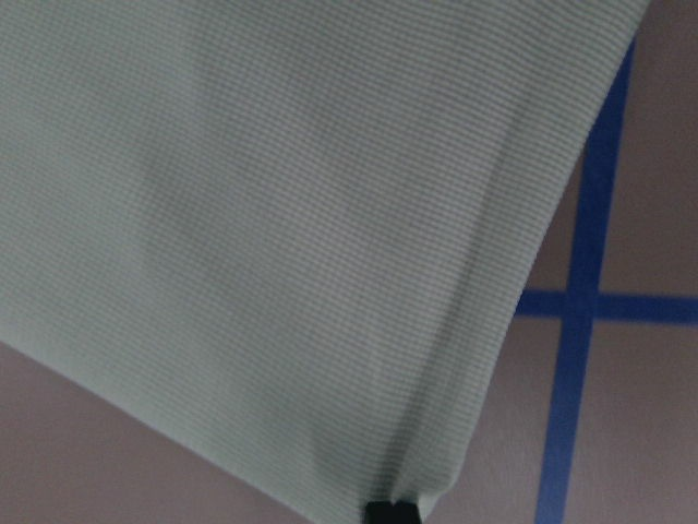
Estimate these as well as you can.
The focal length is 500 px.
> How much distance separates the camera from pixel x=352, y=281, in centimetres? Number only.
15.3
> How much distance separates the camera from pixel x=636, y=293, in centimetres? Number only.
16.2
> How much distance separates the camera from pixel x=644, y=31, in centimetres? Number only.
14.4
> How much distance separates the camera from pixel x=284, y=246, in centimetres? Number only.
15.5
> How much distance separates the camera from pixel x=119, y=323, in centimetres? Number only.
16.9
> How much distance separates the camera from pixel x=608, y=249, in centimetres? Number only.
16.0
